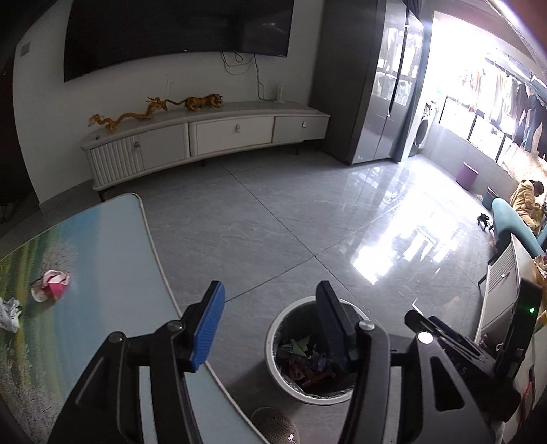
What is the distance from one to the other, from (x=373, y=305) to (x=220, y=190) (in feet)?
3.275

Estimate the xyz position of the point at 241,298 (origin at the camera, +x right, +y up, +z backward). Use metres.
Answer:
(-0.104, -0.243, -0.718)

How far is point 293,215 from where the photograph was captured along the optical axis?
1.097 m

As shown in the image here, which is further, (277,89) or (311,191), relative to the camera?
(277,89)

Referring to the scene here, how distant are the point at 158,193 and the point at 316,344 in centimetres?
112.4

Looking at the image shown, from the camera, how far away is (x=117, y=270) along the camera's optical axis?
22.0cm

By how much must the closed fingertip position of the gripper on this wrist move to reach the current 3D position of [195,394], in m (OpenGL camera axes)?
(-0.069, -0.117, -0.009)

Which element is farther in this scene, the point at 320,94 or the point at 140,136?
the point at 320,94

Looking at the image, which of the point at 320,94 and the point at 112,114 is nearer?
the point at 112,114

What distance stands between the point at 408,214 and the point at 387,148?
0.995 m

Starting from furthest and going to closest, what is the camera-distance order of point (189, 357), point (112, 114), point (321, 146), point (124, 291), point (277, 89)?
point (321, 146) → point (277, 89) → point (112, 114) → point (124, 291) → point (189, 357)

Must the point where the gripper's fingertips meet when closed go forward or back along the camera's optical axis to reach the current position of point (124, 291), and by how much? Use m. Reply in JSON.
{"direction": "forward", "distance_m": 0.072}

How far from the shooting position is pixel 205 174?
4.276 feet

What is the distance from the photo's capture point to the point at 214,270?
0.789m

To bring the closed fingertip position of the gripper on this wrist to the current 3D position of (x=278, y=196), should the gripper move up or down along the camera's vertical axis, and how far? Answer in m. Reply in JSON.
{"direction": "up", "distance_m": 0.231}

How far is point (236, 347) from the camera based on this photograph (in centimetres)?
58.4

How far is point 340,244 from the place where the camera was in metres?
0.982

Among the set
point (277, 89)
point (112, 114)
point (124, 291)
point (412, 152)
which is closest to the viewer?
point (124, 291)

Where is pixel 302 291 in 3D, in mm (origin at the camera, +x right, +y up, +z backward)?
(120, -232, -768)

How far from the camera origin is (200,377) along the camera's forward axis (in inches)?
6.05

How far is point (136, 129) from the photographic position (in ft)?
2.807

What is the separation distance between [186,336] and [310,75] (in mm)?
2125

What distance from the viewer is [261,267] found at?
2.728ft

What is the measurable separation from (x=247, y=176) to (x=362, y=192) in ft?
2.695

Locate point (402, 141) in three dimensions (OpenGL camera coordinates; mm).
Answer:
(1531, 1030, -1935)

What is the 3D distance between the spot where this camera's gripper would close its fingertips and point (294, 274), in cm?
71.4

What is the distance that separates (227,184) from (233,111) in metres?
0.476
